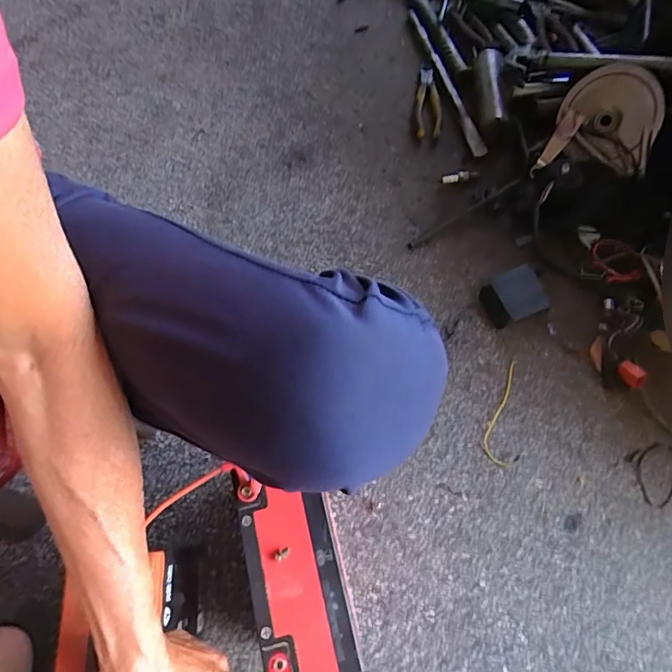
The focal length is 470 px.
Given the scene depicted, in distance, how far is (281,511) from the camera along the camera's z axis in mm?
408

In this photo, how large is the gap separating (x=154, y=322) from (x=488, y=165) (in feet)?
2.254

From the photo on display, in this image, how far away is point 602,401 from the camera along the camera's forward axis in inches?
24.47

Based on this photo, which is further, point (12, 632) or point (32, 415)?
point (12, 632)

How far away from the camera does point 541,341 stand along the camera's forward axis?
25.47 inches

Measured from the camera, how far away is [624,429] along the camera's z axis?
60.8 cm

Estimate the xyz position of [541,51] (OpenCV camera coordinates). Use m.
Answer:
(0.345, -0.477, 0.797)

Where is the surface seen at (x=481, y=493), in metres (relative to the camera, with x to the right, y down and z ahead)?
(0.177, 0.192, 0.578)

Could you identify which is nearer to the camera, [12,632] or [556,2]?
[12,632]

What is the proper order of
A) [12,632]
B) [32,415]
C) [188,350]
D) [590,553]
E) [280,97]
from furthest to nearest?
[280,97]
[590,553]
[12,632]
[32,415]
[188,350]

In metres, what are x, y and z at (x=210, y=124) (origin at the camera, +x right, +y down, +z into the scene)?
(-0.214, -0.361, 0.810)

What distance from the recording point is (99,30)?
0.958 meters

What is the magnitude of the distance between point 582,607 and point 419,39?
975 mm

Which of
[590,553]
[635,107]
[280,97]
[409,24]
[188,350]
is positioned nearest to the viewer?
[188,350]

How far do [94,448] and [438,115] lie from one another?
2.463 ft

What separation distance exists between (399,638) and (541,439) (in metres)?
0.288

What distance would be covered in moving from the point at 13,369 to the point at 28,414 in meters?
0.025

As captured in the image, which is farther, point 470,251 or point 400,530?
point 470,251

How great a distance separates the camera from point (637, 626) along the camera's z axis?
0.528 metres

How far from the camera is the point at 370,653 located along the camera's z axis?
51.9 cm

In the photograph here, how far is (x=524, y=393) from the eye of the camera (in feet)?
2.028

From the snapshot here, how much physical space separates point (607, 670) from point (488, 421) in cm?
28.6

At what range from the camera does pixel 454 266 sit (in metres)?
0.690
